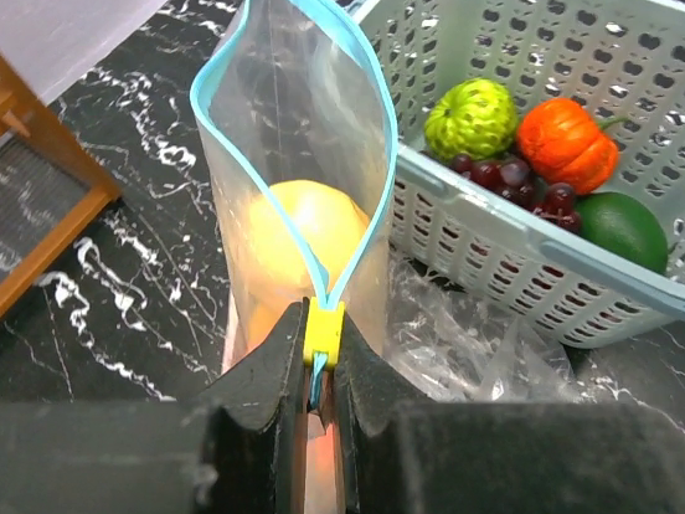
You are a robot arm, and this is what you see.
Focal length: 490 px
Q: Range to point 154,107?
A: Approximately 52.4 centimeters
Q: depth of point 505,149
A: Approximately 40.9 centimeters
Q: which of point 153,210 and point 628,8 does the camera see from farther away
A: Point 153,210
